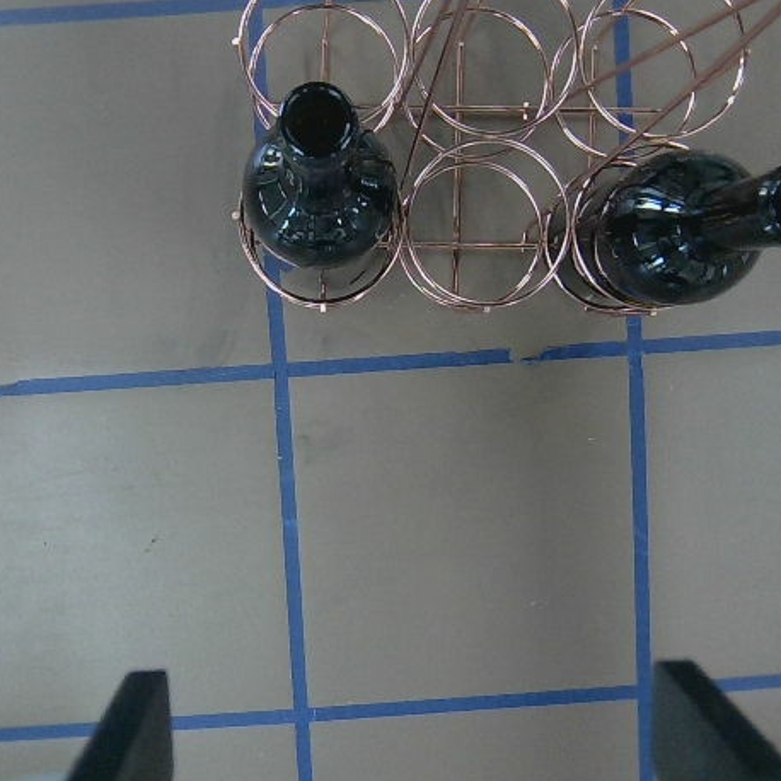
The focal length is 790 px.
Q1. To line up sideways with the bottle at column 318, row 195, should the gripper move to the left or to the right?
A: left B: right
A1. A

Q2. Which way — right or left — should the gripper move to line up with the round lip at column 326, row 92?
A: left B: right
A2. A

